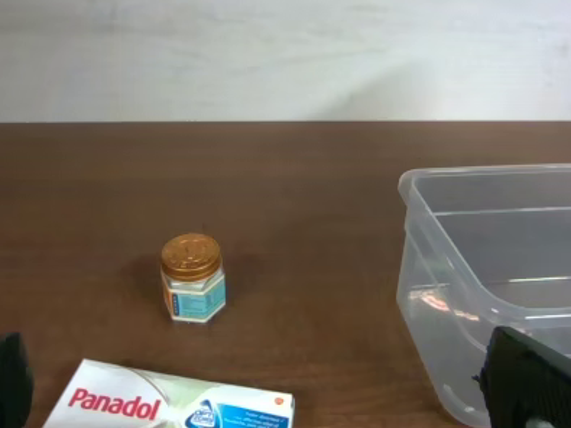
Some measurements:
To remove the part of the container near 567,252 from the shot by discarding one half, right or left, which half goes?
right

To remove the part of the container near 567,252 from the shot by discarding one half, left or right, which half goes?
right

